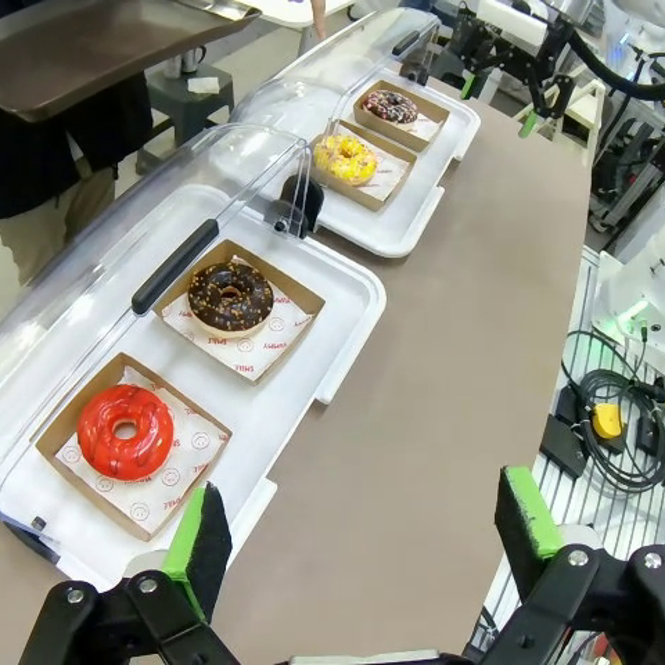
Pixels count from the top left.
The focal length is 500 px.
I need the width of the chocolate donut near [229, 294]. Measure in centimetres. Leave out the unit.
9.1
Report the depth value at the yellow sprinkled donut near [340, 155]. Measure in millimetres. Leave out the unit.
686
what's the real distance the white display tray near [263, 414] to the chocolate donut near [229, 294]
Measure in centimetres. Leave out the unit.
13.3
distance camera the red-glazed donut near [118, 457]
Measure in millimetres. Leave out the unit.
418
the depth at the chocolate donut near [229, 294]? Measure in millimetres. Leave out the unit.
529
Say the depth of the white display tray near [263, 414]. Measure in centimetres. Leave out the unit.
50.1
